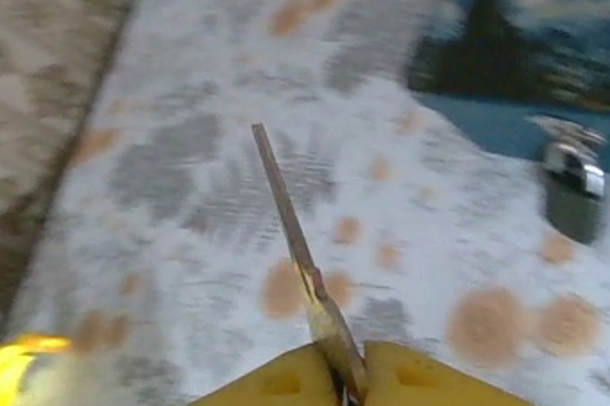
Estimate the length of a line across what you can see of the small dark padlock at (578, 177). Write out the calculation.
Physical size ≈ 2.8 cm
Edge pixels: (544, 181), (603, 175)
Size in the image = √((603 - 544)² + (181 - 175)²) = 59 px
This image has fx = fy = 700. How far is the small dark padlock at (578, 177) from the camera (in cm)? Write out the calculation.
Depth = focal length · physical size / size in the image = 700 · 2.8 / 59 = 33.2 cm
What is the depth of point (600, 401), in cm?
29.8
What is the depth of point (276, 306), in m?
0.446
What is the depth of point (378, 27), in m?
0.506
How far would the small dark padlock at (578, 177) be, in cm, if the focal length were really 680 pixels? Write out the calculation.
Depth = focal length · physical size / size in the image = 680 · 2.8 / 59 = 32.3 cm
